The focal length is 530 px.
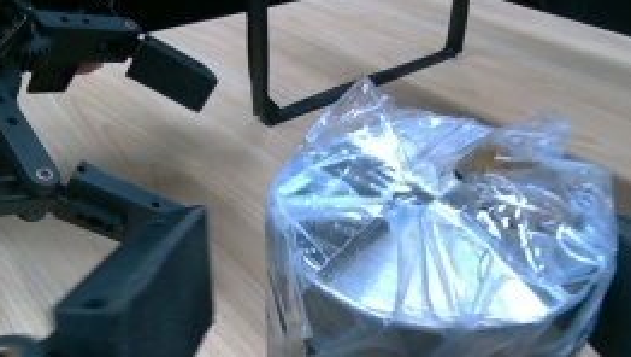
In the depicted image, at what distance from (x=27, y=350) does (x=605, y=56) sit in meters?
0.490

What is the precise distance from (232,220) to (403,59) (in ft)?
0.783

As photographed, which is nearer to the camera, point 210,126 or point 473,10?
point 210,126

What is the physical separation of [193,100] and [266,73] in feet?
0.164

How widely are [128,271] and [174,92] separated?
0.701ft

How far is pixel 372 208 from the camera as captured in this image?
69mm

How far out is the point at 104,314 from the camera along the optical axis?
65 millimetres

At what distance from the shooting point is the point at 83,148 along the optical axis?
0.309 meters

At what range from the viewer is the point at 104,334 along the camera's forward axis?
0.214 feet

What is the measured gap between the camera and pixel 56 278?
222 mm

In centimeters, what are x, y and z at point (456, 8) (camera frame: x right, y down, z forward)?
(11.2, -13.5, 41.6)

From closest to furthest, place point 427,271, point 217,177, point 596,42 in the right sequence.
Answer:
point 427,271 → point 217,177 → point 596,42

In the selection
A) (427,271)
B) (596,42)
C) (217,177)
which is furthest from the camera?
(596,42)

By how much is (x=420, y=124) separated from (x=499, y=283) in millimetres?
29

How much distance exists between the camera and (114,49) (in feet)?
0.840

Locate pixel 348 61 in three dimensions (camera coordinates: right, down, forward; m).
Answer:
(0.027, -0.093, 0.420)

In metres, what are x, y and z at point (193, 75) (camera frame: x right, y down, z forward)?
(-0.061, -0.051, 0.271)

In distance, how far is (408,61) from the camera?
1.387ft

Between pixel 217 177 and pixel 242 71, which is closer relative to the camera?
pixel 217 177

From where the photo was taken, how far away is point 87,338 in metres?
0.066

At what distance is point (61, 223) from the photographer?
0.822 feet

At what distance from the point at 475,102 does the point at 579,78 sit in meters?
0.105
